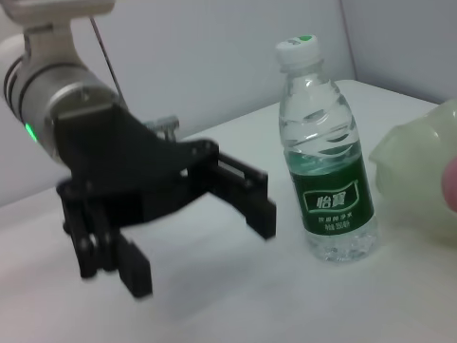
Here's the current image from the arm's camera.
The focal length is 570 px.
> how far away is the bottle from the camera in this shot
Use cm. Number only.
42.1
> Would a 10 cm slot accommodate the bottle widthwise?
yes
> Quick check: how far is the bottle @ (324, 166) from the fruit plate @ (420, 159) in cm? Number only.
15.4
